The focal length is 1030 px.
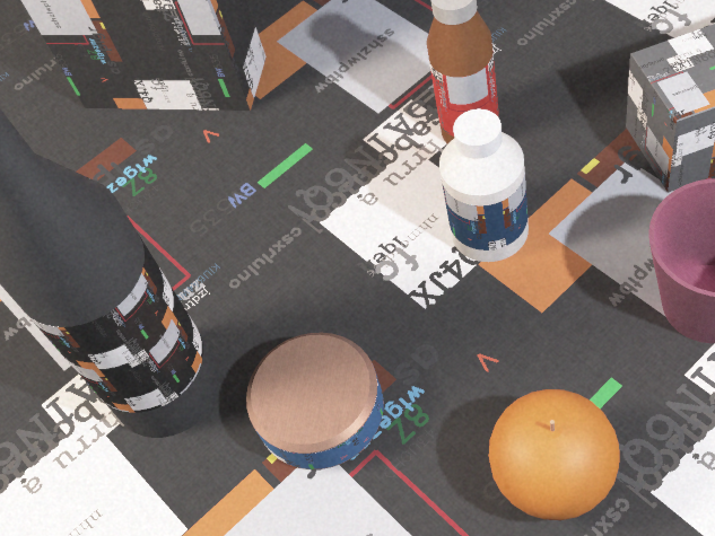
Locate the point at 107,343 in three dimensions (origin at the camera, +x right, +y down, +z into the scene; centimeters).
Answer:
(-14.1, 4.3, 58.8)

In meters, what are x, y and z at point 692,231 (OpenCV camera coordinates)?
(0.219, -0.024, 0.661)

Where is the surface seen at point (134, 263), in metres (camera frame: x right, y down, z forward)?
(-0.123, -0.002, 0.572)

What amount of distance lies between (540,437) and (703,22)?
0.416 m

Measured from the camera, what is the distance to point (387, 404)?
2.215ft

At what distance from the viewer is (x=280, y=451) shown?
643 mm

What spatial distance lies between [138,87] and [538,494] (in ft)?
1.559

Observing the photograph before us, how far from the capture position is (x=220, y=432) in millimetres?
686

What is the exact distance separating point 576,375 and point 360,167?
239 mm

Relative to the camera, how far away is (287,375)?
66.0 cm

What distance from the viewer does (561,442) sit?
56.6 cm

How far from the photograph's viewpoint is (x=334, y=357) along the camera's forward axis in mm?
661

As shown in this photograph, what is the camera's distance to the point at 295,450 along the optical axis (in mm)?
634

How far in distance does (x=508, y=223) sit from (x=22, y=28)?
1.698 feet

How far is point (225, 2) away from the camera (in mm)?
778

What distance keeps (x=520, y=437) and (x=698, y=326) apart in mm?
149

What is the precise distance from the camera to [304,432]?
25.03 inches
